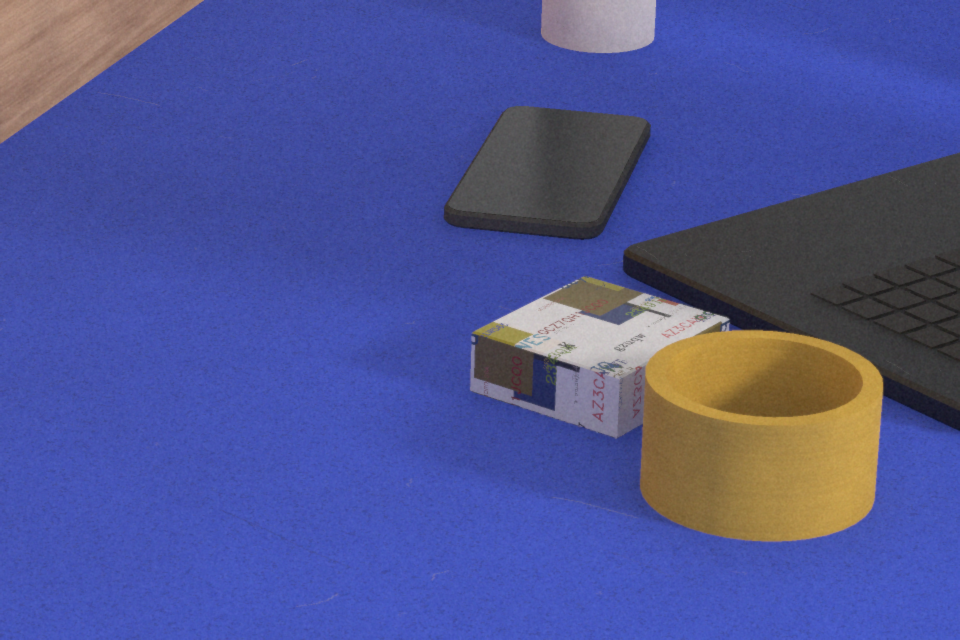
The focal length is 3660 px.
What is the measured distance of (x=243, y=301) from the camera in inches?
62.48

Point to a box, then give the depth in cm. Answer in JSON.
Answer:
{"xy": [582, 353], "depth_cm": 147.5}

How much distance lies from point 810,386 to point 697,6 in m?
0.582

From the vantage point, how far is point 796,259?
161.7 cm

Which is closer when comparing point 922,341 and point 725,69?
point 922,341

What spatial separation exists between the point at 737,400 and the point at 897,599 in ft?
0.459

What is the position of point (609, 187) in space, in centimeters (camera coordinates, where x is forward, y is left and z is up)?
(170.5, -6.0, 6.2)

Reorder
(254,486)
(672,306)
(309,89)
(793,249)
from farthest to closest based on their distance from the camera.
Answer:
1. (309,89)
2. (793,249)
3. (672,306)
4. (254,486)

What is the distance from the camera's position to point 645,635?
1.310m

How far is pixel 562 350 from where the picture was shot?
1477 mm

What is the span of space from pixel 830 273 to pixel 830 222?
0.062 metres

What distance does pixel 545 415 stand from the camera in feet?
4.868

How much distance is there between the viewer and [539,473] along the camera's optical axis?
1433mm

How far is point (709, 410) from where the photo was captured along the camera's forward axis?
1.375m

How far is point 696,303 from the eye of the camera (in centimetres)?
159.0

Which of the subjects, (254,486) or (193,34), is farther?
(193,34)

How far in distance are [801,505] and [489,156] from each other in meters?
0.406

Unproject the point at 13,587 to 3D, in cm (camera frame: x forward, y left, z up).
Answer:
(133.1, 17.0, -9.7)
